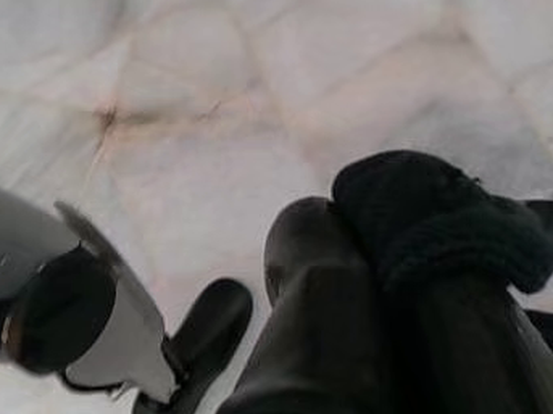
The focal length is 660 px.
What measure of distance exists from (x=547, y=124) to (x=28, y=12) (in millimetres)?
766

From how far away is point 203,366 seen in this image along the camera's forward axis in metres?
0.688

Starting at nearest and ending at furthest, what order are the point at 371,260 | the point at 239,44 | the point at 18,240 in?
the point at 371,260, the point at 18,240, the point at 239,44

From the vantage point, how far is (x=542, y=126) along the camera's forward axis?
0.710 metres

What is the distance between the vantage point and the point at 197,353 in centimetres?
68.7

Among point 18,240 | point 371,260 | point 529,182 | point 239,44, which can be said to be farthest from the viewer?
point 239,44

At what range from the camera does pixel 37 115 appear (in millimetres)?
927

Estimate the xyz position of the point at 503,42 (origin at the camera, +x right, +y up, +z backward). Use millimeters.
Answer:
(272, 197, -754)

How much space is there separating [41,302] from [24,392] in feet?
1.655

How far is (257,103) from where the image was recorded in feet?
2.645

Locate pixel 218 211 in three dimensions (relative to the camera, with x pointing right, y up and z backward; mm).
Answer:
(-69, -5, -781)

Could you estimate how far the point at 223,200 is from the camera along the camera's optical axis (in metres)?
0.784

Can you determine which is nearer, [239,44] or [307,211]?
[307,211]

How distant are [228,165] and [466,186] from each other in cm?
71.8

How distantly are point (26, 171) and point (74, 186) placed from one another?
8.7cm

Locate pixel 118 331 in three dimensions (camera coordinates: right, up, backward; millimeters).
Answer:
(-101, -79, -423)

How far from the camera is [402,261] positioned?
0.070 metres

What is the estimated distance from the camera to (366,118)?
0.762 meters

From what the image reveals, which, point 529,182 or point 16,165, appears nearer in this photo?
point 529,182

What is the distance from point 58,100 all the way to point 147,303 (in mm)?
545

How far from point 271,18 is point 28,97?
378mm

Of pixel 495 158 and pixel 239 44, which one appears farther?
pixel 239 44

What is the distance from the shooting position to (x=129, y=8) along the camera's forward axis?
0.929m
